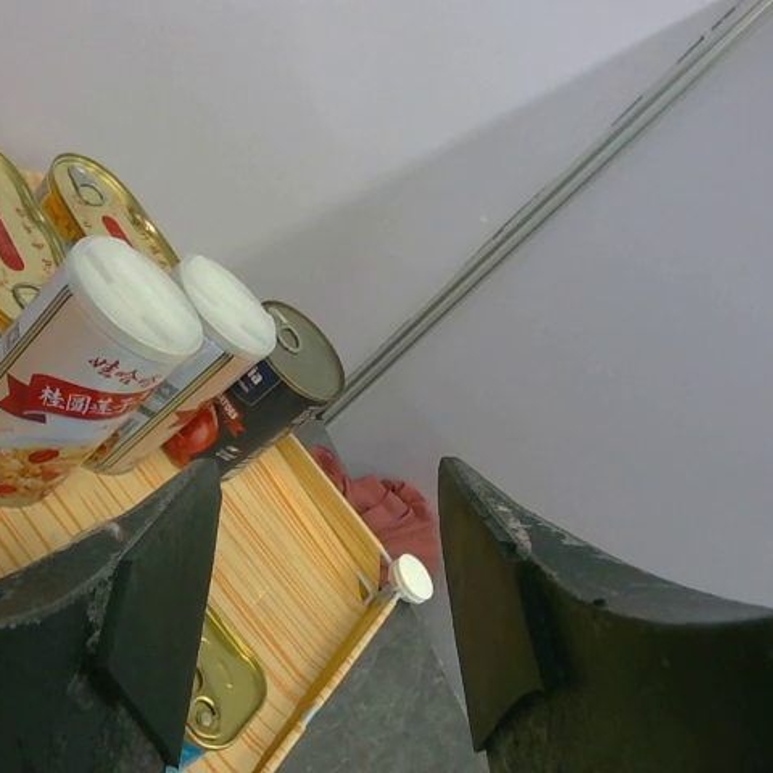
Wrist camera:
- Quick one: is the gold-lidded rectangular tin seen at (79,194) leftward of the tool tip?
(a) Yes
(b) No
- a
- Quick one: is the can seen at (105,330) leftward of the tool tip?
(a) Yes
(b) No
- a
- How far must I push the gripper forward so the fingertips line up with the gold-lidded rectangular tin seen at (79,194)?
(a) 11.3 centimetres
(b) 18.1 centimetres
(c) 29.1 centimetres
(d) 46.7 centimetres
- c
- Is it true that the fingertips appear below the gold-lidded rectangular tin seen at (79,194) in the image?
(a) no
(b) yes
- b
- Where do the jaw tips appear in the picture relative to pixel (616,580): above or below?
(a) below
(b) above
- b
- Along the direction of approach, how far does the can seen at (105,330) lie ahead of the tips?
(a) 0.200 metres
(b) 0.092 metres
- b
